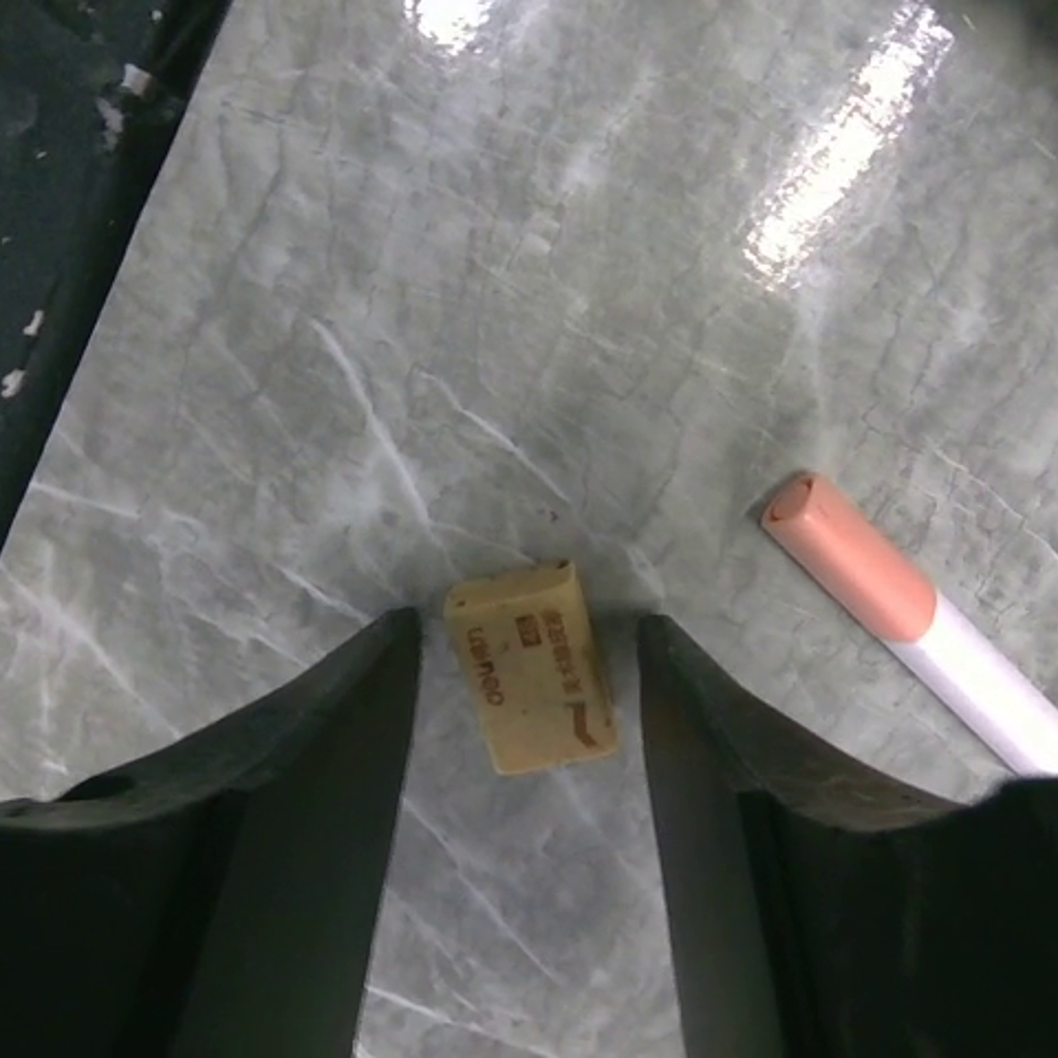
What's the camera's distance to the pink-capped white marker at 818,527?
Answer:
13.6 centimeters
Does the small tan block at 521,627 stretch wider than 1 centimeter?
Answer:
yes
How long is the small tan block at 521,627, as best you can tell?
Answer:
3.3 centimeters
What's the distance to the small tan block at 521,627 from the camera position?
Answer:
13.9 centimeters
